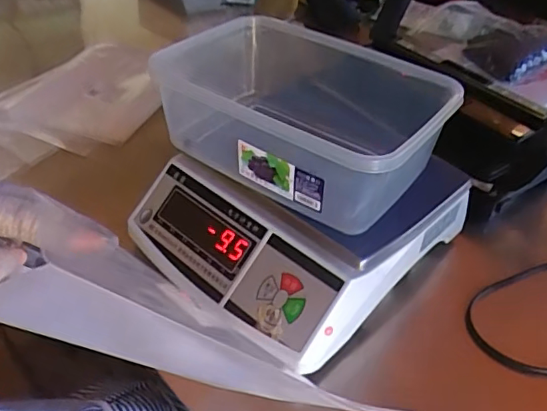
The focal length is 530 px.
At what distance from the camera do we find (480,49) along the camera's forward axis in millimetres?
998

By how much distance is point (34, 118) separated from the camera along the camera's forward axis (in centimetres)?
77.0

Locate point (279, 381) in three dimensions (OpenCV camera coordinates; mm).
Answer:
(3, 100, 300)

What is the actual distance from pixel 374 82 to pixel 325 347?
1.054 ft

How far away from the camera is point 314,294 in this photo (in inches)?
18.87

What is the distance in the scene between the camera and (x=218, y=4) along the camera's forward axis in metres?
1.175

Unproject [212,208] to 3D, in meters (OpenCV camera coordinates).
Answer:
(-0.063, 0.003, 0.550)

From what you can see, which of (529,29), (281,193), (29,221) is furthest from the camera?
(529,29)

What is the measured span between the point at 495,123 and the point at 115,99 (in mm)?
576

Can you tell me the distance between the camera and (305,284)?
1.588ft

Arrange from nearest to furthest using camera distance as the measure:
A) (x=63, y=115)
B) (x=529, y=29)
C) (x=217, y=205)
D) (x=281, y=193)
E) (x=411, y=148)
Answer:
1. (x=411, y=148)
2. (x=281, y=193)
3. (x=217, y=205)
4. (x=63, y=115)
5. (x=529, y=29)

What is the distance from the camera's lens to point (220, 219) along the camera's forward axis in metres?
0.545

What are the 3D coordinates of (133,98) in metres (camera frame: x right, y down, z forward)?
(-0.225, -0.172, 0.850)

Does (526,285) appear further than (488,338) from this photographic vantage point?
Yes

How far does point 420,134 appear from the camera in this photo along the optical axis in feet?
1.464

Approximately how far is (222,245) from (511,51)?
70.8 cm

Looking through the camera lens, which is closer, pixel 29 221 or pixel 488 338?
pixel 29 221

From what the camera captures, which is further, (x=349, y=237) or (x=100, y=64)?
(x=100, y=64)

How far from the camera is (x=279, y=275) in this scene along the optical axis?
49.7 cm

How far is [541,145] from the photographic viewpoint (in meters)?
0.699

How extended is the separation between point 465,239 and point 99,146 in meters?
0.506

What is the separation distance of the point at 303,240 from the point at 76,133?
1.435 ft

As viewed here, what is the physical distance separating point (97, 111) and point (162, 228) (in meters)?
0.337
